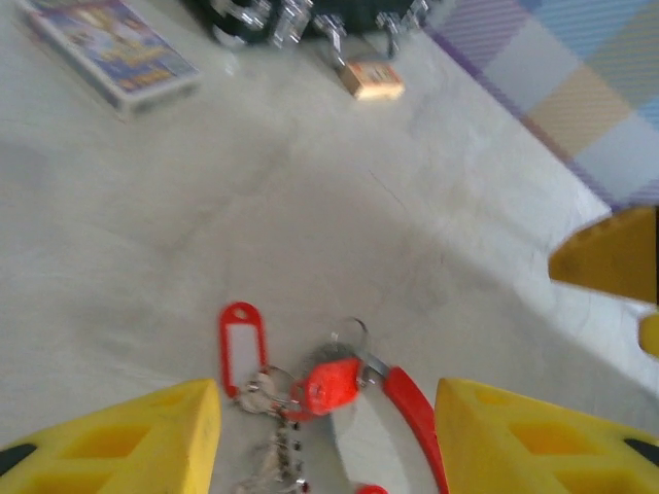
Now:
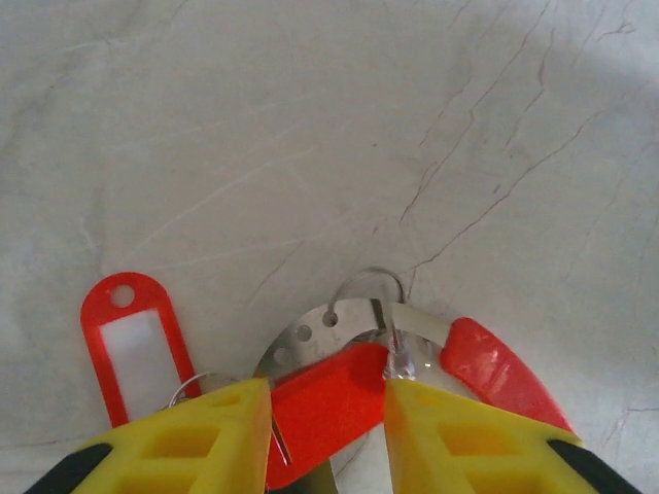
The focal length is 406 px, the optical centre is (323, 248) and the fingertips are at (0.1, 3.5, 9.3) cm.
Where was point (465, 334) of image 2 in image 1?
[399, 376]
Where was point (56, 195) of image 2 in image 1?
[208, 259]
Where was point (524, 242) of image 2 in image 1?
[432, 338]
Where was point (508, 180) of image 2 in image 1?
[425, 306]
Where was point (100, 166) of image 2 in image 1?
[231, 250]
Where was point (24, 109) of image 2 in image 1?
[200, 217]
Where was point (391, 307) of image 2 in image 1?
[367, 350]
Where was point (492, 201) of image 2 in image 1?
[417, 314]
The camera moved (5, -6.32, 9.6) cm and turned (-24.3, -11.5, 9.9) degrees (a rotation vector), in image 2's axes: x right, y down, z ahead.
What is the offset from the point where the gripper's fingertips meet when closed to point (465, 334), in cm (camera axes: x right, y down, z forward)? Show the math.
Match in image 1: (399, 376)
Lens distortion: small
Without the rotation = (399, 376) rotated by (24.3, 11.5, -9.9) degrees = (491, 180)
Disparity in y = 180 - 334 = -154 px
Pixels from centre = 180 - 248 = -68 px
Depth = (focal length * move down - pixels from centre * move ahead) / disparity = (406 * (-6.32) - (-68) * 9.6) / (-154) = (-2565.92 - (-652.8)) / (-154) = -1913.12 / (-154) = 12.4 cm
Right of the camera = (x - centre x) * depth / focal length = (465 - 323) * 12.4 / 406 = 4.3 cm
Down from the camera = (y - centre y) * depth / focal length = (334 - 248) * 12.4 / 406 = 2.6 cm
Offset = (right, down, depth) - fingertips = (4.3, 2.6, 12.4) - (0.1, 3.5, 9.3) = (4.2, -0.9, 3.1) cm
Between the fingers? no
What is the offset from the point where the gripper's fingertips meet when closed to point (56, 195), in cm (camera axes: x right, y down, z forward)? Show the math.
Match in image 1: (208, 259)
Lens distortion: small
Without the rotation = (208, 259) rotated by (24.3, 11.5, -9.9) degrees = (276, 95)
Disparity in x = 276 - 56 = 220 px
Pixels from centre = 276 - 323 = -47 px
Depth = (focal length * move right - pixels from centre * move ahead) / disparity = (406 * 5 - (-47) * 9.6) / 220 = (2030 - (-451.2)) / 220 = 2481.2 / 220 = 11.3 cm
Right of the camera = (x - centre x) * depth / focal length = (56 - 323) * 11.3 / 406 = -7.4 cm
Down from the camera = (y - centre y) * depth / focal length = (195 - 248) * 11.3 / 406 = -1.5 cm
Offset = (right, down, depth) - fingertips = (-7.4, -1.5, 11.3) - (0.1, 3.5, 9.3) = (-7.5, -5.0, 2.0) cm
Between the fingers? no
